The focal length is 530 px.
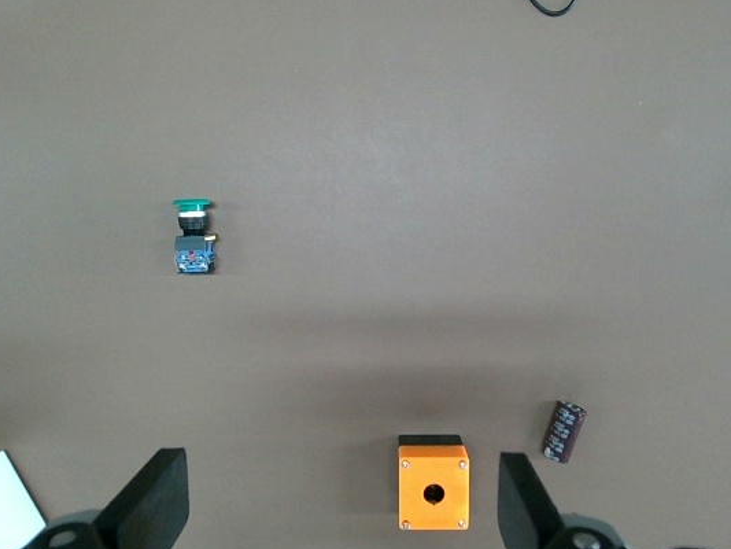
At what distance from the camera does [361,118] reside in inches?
22.63

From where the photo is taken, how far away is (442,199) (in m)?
0.58

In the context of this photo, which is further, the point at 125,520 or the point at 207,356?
the point at 207,356

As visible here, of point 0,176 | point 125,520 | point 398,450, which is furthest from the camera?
point 0,176

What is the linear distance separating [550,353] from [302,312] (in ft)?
0.92

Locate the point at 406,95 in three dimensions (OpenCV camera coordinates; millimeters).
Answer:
(45, -193, 570)

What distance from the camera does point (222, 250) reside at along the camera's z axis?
59.5 centimetres

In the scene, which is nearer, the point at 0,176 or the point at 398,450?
the point at 398,450

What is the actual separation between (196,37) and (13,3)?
20.2cm

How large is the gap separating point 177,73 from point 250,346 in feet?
1.01

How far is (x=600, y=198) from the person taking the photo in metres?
0.57

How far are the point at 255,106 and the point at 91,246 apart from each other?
242 millimetres

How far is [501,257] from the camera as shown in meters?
0.58

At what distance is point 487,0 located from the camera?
1.828 ft

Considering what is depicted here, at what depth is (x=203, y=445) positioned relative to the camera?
0.61 metres

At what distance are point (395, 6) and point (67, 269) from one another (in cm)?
46.4

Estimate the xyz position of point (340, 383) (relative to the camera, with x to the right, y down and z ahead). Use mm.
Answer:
(-28, 123, 602)

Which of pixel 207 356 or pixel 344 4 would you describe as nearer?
pixel 344 4

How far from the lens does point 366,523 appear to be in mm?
615

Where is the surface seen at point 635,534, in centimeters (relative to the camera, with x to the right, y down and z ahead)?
(31.4, 30.2, 60.1)

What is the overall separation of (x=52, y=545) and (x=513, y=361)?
53.8cm

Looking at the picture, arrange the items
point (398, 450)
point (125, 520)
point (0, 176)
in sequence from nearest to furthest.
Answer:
point (125, 520) < point (398, 450) < point (0, 176)

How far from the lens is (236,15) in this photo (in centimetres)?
57.1
